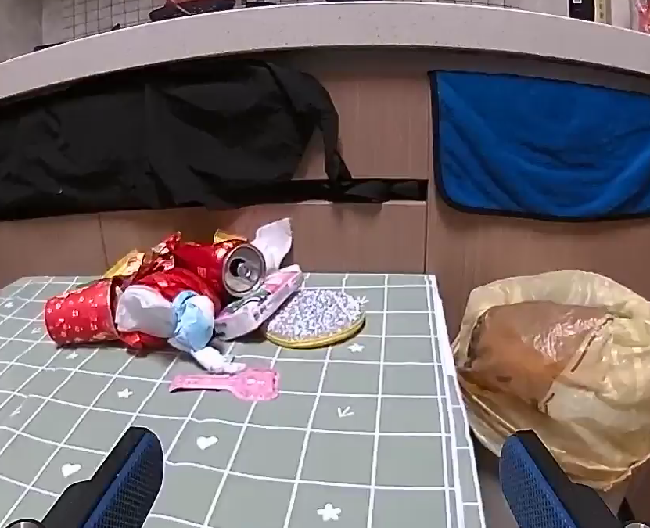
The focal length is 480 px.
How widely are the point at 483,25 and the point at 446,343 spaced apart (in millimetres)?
353

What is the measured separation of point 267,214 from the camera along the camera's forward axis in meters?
0.600

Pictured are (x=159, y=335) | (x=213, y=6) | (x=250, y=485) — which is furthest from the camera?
(x=213, y=6)

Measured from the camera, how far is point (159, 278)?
0.452m

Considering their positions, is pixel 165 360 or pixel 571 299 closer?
pixel 165 360

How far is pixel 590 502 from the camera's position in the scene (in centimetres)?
7.4

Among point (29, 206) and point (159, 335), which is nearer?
point (159, 335)

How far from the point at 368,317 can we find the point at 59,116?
1.588 feet

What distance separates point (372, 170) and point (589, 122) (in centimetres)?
27.9

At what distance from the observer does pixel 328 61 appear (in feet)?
1.732

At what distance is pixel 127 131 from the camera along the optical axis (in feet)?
1.827

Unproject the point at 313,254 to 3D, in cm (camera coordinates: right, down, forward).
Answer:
(-1.5, -1.2, 61.2)

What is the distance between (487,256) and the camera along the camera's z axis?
1.936ft

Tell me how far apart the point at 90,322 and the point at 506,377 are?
405 mm

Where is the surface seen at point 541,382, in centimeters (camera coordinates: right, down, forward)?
(19.1, 10.2, 38.6)

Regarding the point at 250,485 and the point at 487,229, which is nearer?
the point at 250,485

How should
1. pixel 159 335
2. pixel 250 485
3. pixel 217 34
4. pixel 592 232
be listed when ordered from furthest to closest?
pixel 592 232
pixel 217 34
pixel 159 335
pixel 250 485

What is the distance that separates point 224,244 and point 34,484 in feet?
0.947

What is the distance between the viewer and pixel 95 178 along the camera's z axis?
58.5 cm

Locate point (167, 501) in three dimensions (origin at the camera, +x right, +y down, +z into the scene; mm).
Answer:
(-102, 150, 270)

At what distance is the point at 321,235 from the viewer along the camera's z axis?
602mm

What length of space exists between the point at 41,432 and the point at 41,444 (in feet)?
0.048

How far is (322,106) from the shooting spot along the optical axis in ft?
1.722
